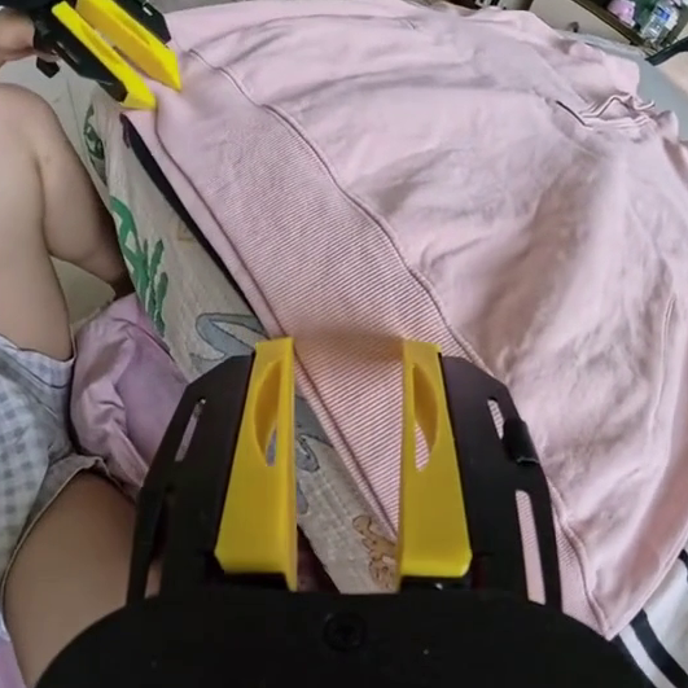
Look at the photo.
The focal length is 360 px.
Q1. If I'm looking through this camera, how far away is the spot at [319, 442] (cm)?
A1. approx. 21.5 cm

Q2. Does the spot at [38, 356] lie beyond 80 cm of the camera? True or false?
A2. false

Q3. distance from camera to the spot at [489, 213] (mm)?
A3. approx. 235 mm

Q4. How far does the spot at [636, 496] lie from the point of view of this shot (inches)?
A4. approx. 6.9 in

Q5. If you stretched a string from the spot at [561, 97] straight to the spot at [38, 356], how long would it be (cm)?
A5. approx. 75.4 cm

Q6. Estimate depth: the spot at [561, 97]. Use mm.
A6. approx. 353 mm

